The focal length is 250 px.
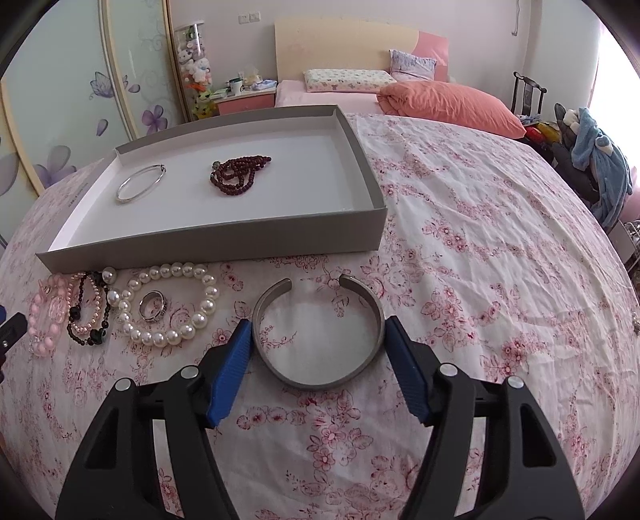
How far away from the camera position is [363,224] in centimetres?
13.1

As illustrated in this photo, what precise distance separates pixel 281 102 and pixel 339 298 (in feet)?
4.912

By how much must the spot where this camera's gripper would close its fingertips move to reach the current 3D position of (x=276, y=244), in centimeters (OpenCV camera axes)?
(-2.6, -4.5, 0.9)

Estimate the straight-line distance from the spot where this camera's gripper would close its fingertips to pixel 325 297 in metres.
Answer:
0.016

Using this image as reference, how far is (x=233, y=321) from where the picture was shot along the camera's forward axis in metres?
0.124

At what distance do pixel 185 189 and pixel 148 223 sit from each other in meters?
0.049

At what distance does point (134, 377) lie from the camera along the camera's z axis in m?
0.098

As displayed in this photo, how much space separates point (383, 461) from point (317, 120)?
0.314 m

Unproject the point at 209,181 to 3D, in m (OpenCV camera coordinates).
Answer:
(-0.103, -0.073, 0.206)

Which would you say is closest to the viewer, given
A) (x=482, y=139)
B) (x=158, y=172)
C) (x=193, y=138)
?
(x=158, y=172)

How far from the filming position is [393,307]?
0.423ft

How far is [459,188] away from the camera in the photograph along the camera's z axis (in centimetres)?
19.9

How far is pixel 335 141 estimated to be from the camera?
24.2 centimetres

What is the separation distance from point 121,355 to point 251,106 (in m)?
1.873

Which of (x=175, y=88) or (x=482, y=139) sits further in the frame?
(x=175, y=88)

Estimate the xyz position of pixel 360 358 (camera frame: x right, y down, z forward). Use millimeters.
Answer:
(20, 48, 112)

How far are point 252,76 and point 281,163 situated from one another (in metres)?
1.931

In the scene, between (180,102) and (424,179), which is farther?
(180,102)

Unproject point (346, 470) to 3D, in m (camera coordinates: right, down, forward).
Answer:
(0.011, 0.092, 0.077)

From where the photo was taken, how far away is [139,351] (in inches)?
4.28

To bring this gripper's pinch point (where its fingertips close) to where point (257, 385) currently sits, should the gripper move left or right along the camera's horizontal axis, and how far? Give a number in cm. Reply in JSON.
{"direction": "left", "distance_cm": 3.1}

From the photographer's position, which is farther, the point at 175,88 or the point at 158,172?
the point at 175,88

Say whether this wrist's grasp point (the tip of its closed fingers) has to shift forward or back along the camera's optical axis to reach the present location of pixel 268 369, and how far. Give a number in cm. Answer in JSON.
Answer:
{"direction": "back", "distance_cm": 2.1}

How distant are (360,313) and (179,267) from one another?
0.378 feet

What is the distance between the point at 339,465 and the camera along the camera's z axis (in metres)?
0.079

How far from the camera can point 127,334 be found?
0.110 m

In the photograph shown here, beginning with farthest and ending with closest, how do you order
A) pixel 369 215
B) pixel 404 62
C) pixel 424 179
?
pixel 404 62
pixel 424 179
pixel 369 215
